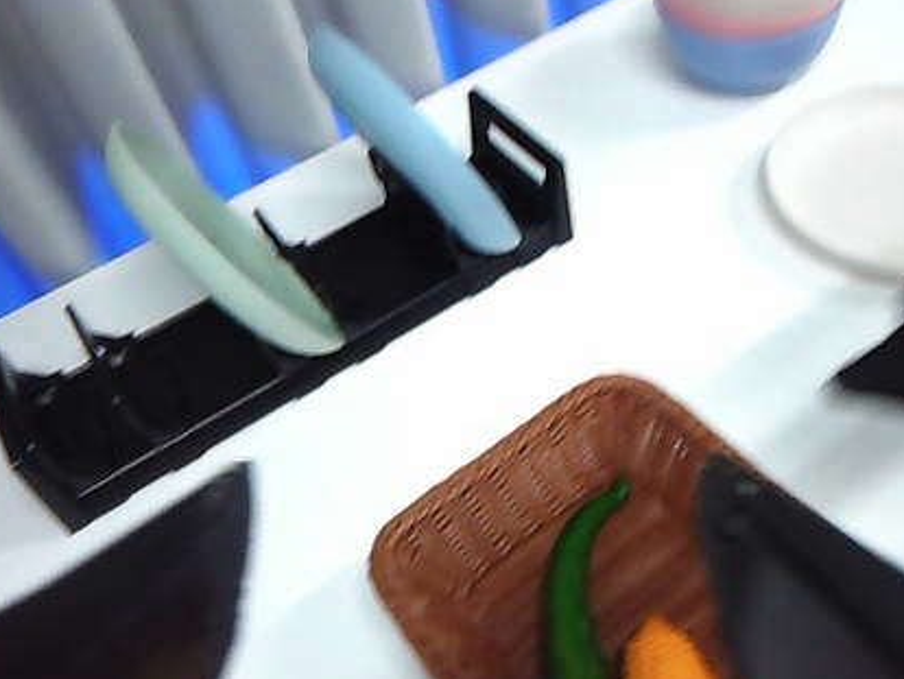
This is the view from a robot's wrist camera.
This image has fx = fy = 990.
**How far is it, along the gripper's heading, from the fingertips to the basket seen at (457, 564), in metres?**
0.355 metres.

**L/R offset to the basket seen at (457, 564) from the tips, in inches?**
0.4 inches to the left.

